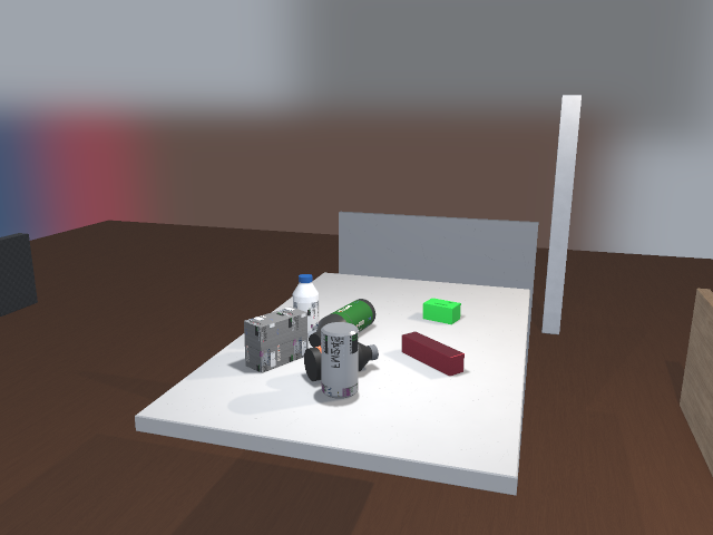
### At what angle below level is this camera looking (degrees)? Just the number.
15

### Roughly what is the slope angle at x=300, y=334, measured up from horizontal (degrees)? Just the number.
90

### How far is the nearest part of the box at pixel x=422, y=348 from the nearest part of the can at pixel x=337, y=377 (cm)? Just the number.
17.4

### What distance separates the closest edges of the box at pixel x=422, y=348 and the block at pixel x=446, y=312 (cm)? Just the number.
18.1

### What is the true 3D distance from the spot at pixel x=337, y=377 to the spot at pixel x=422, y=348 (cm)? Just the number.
23.3

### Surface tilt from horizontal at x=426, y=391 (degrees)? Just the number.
0

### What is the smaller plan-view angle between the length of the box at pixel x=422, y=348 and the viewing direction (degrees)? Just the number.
35

